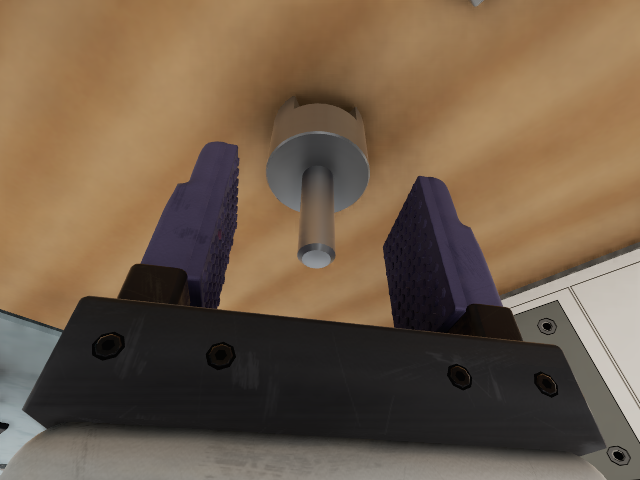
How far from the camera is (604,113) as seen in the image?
0.500 ft

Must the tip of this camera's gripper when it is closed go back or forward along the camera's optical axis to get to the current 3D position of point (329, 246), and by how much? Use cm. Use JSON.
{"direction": "back", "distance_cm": 2.1}

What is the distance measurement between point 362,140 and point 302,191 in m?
0.031

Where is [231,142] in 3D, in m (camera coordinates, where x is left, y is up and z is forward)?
(0.040, 0.044, 0.164)

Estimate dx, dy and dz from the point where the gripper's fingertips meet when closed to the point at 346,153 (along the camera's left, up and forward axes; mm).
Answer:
(-9, 18, 0)

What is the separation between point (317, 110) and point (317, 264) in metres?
0.059

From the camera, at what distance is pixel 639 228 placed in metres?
0.204

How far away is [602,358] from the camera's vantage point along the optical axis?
0.707ft

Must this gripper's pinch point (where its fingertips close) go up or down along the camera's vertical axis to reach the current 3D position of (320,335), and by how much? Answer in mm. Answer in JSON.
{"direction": "down", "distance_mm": 31}

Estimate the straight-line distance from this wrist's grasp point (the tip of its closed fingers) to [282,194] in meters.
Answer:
0.021

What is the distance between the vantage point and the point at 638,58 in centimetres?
13.6

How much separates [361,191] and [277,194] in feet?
0.110

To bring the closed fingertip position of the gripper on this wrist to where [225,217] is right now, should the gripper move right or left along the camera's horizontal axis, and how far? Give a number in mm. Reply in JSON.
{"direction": "left", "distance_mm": 28}

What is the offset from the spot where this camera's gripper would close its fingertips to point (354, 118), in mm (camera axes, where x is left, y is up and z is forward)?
(-13, 34, 11)

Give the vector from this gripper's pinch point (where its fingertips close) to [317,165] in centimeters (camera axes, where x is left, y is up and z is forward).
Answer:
(0.1, 1.4, 0.4)

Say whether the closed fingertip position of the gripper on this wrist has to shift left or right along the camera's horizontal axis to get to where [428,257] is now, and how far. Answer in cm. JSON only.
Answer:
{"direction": "right", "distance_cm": 3.1}

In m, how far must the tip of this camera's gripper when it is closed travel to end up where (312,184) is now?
0.007

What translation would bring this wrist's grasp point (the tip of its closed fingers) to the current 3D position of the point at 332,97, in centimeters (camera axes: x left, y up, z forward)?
(-0.5, 4.5, 1.7)

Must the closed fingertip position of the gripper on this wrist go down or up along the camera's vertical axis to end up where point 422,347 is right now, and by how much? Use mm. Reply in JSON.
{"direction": "down", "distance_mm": 34}

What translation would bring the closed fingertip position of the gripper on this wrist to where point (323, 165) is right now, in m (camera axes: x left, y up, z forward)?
(-0.001, 0.014, 0.004)
